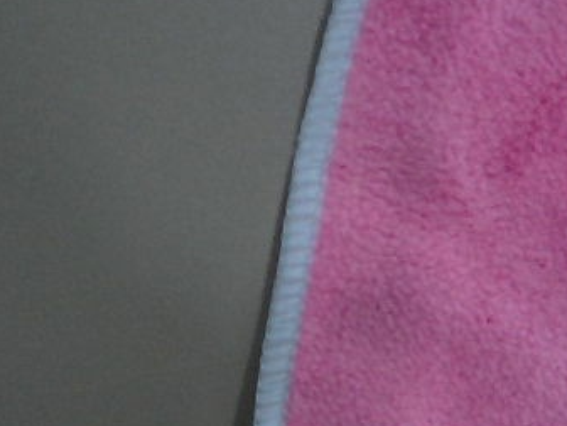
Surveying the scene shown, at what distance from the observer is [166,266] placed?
5.80 inches

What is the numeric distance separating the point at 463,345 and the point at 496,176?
1.33 inches

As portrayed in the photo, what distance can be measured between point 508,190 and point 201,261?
0.06m

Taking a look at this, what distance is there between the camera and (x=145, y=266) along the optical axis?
14.7 cm

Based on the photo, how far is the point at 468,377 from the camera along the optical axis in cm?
15.4

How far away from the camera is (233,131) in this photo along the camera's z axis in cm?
14.9

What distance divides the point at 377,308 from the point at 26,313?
6.6 centimetres

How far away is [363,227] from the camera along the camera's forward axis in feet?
0.49

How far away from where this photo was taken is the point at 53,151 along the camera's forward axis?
14.3 centimetres

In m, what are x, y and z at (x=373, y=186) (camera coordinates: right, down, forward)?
(0.017, -0.005, 0.150)

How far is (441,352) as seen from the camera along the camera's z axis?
153 millimetres

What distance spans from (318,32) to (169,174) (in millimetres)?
39

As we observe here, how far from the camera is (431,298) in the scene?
0.15 m

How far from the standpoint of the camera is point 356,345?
15.1 cm

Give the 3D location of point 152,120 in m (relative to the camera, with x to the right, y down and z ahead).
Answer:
(-0.024, -0.017, 0.146)

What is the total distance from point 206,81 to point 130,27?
1.7 cm

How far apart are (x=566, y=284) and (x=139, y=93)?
91 millimetres

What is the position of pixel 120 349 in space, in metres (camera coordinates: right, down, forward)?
(-0.031, 0.026, 0.146)
